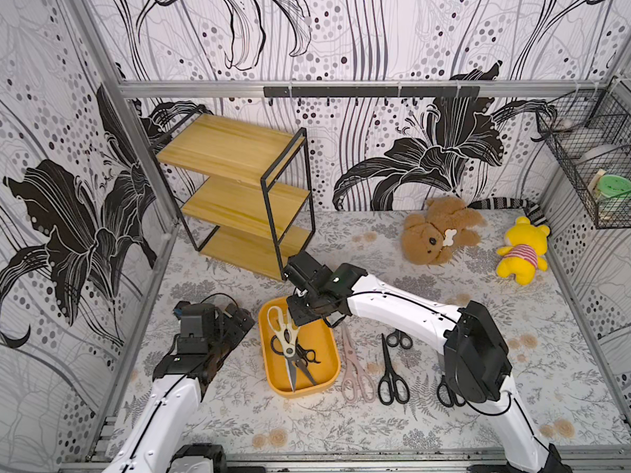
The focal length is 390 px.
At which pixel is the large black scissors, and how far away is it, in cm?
(392, 387), 87.7 cm
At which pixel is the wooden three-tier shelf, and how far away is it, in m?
(236, 193), 1.044 m
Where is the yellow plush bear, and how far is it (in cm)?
(525, 250), 102.8 cm
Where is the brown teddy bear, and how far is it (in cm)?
(430, 239), 103.2 cm
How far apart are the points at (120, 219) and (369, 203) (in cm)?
71.7
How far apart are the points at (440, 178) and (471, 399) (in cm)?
75.2
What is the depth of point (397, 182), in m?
1.20
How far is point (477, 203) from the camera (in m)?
1.25
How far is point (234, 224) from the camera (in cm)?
96.4
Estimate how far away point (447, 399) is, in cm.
86.0
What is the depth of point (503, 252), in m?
1.09
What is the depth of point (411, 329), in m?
0.59
